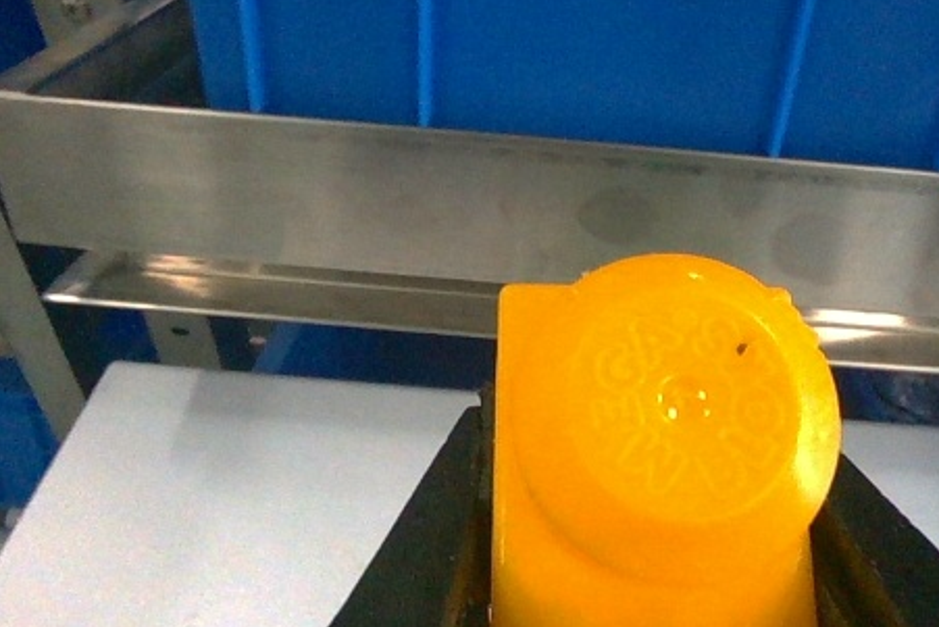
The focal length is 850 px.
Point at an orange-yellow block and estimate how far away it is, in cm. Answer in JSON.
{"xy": [667, 419], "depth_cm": 6.9}
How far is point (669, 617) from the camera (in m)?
0.07
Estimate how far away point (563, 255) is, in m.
0.34
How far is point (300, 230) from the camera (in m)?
0.35
